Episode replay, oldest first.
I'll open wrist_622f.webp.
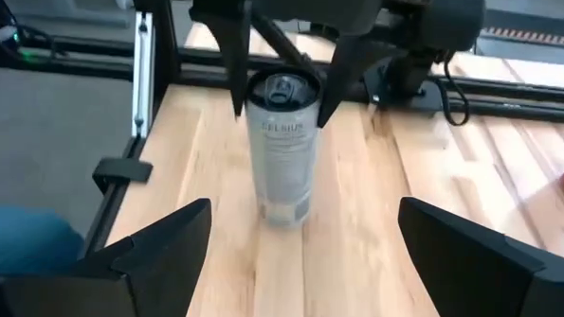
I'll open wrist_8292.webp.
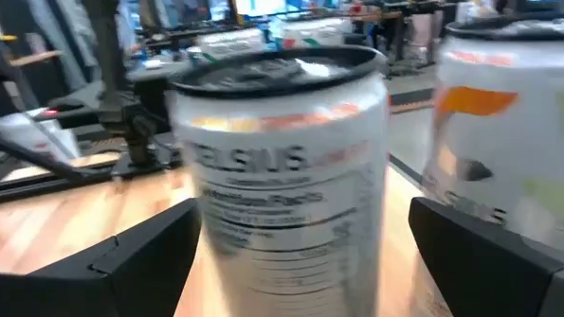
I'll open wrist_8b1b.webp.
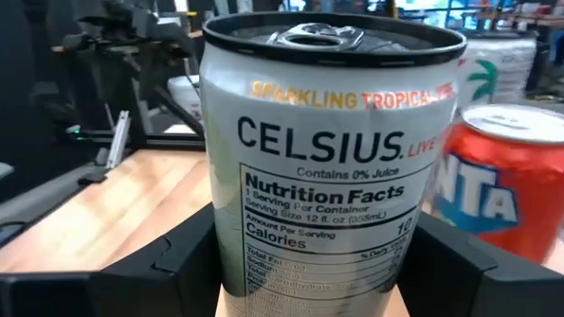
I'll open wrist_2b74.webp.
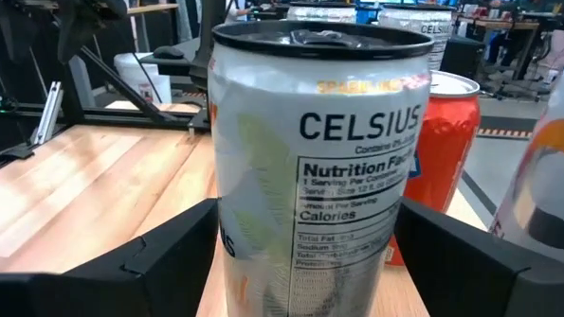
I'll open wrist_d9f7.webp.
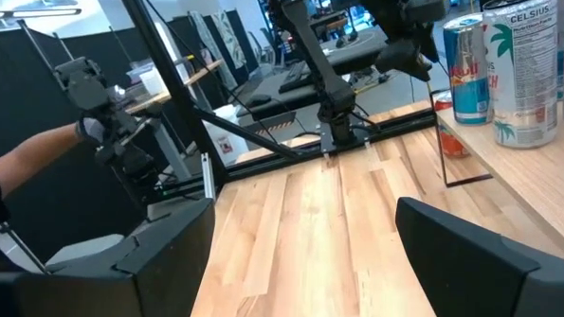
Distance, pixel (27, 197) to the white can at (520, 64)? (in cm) 252.4
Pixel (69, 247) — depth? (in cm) 101.7
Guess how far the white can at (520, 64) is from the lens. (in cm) 29.2
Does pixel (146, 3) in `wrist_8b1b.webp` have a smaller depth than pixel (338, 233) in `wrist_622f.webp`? no
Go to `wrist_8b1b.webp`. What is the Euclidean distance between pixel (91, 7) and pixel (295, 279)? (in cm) 45.6
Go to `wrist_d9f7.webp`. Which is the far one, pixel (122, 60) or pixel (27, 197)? pixel (122, 60)
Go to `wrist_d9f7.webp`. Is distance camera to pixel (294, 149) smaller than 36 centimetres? no
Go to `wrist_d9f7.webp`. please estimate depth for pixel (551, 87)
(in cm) 29.9
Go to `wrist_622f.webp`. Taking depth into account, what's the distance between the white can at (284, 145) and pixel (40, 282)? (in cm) 18.7
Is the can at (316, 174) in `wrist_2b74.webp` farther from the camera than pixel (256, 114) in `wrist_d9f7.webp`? no
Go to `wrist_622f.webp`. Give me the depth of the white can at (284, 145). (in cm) 22.1
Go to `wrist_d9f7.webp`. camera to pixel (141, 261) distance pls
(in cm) 6.1
